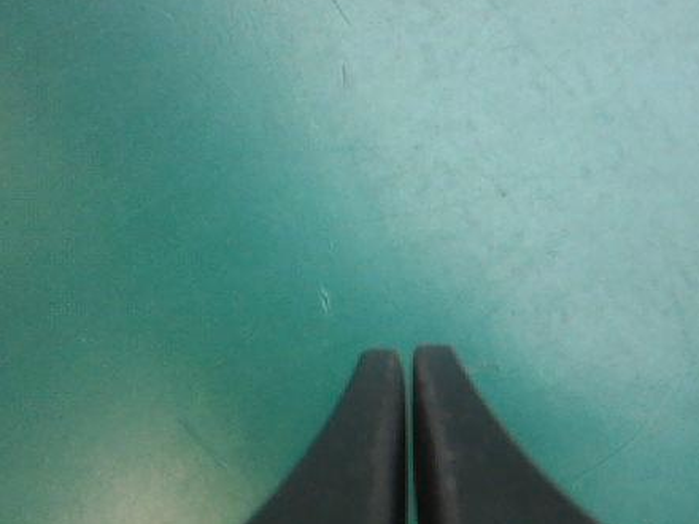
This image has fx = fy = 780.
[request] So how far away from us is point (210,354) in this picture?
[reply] Close to 24.9 centimeters.
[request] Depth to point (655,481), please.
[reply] 23.1 centimeters, roughly.
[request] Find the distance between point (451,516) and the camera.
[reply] Looks like 7.6 centimeters.
